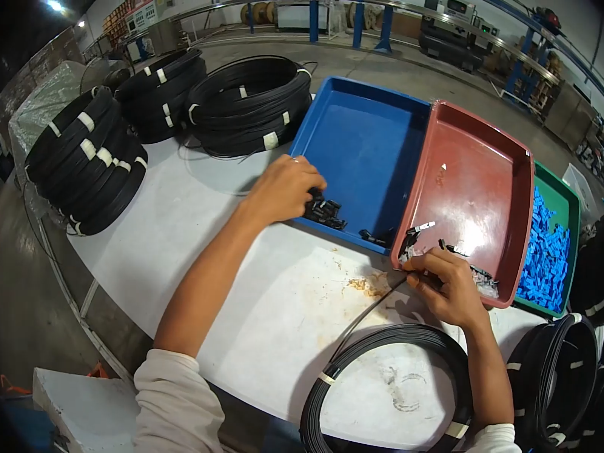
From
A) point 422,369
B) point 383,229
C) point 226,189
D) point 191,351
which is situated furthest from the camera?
point 226,189

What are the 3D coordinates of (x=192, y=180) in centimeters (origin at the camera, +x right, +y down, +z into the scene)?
(-24.9, -10.4, 48.1)

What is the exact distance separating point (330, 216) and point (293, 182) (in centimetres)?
10.8

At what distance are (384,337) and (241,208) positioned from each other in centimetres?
26.4

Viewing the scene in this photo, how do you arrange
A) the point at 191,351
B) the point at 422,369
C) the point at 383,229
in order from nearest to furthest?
the point at 191,351 → the point at 422,369 → the point at 383,229

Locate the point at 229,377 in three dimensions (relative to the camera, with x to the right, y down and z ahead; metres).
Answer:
(-0.114, 0.228, 0.286)

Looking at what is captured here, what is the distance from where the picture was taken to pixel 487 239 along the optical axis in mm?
340

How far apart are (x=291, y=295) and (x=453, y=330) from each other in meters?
0.279

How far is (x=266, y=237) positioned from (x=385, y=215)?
0.212 meters

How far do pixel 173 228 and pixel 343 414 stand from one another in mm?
442

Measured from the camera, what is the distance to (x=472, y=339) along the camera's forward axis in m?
0.217

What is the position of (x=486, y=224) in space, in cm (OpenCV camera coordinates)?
(35.4, -0.5, 34.4)

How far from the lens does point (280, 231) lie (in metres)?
0.408

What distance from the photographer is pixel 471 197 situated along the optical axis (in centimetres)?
35.8

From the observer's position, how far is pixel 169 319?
243mm

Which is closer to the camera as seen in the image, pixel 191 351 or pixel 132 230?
pixel 191 351

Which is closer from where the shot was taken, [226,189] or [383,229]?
[383,229]

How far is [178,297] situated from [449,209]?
1.501ft

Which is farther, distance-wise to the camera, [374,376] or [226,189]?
[226,189]

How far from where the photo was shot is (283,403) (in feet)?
0.869

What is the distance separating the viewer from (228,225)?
1.012 ft

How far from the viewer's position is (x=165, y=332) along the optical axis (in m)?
0.236

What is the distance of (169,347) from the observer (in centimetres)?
22.9
